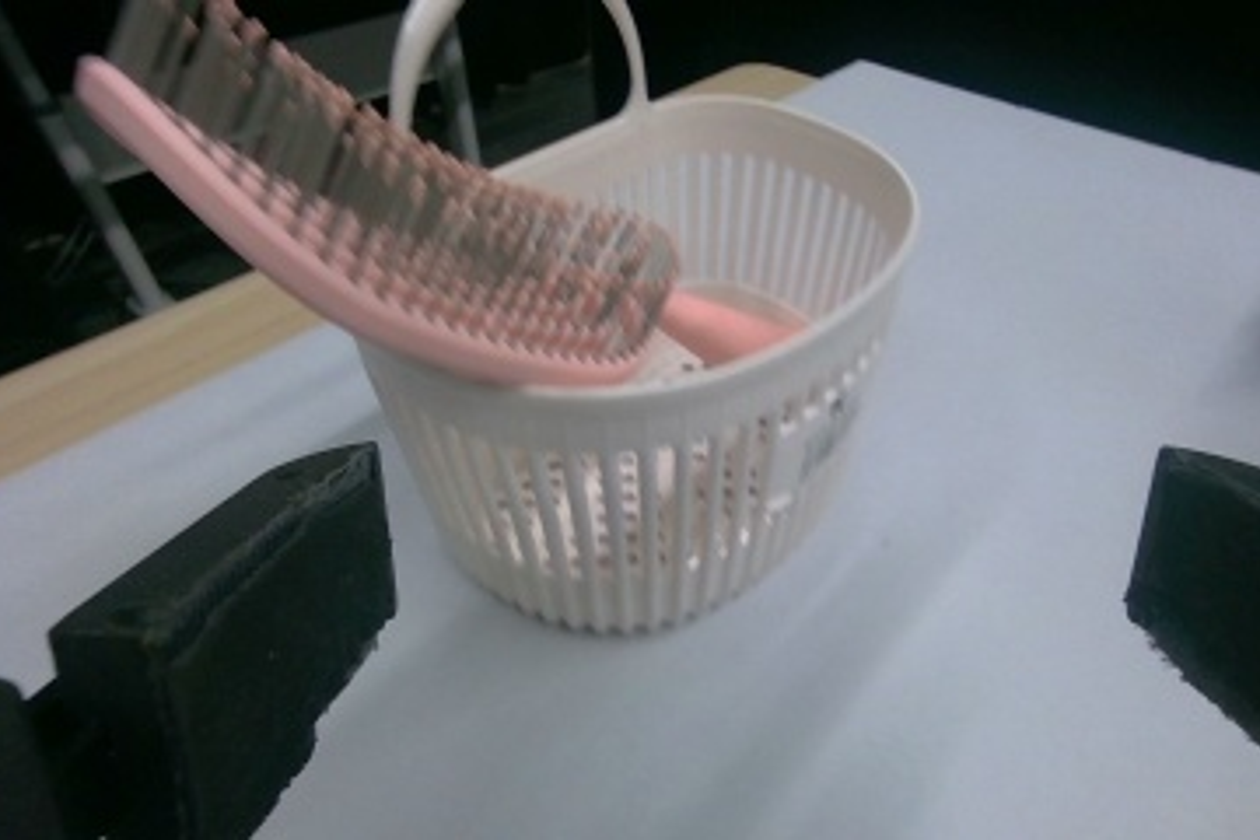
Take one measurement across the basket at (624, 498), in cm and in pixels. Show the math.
True size ≈ 17.8 cm
Edge pixels: (477, 576), (828, 126)
Apparent size = √((828 - 477)² + (576 - 126)²) = 571 px
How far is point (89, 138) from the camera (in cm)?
128.5
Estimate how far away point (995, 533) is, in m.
0.257
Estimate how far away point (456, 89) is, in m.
1.714
